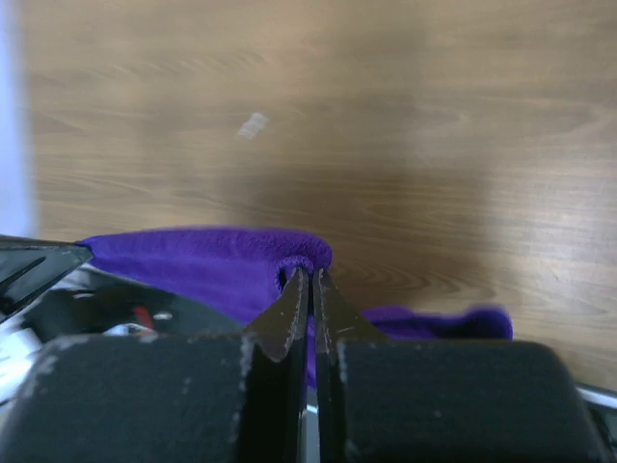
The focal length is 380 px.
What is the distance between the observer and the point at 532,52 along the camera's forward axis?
33.6 centimetres

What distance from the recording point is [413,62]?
379mm

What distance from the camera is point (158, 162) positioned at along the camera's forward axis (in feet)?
1.803

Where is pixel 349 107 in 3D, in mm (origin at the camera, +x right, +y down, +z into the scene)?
(35, -135, 415)

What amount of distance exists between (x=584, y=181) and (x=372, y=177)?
200 millimetres

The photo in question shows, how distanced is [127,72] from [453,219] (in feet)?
1.651

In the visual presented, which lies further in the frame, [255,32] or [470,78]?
[255,32]

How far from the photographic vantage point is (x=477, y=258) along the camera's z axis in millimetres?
388

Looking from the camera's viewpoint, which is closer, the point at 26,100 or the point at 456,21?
the point at 456,21

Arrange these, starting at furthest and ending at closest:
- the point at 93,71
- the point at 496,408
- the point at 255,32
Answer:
the point at 93,71 > the point at 255,32 > the point at 496,408

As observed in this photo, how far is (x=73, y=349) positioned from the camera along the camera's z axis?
1.43 inches

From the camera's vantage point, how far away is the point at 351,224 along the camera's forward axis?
44.0cm

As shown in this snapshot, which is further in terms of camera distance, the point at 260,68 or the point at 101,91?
the point at 101,91

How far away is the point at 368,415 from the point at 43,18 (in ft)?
2.619

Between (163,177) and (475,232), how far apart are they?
0.438m

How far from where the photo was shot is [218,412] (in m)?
0.033

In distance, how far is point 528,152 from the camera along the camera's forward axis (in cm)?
35.2

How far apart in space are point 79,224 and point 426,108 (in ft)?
2.029

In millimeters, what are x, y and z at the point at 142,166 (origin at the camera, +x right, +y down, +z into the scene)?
(-273, -95, 564)

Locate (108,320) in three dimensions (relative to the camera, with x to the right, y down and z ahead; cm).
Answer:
(-28.0, 12.4, 48.3)

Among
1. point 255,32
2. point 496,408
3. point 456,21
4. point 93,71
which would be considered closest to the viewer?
point 496,408

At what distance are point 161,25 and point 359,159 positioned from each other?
339 millimetres

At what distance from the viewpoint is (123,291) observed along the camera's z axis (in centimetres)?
53.4
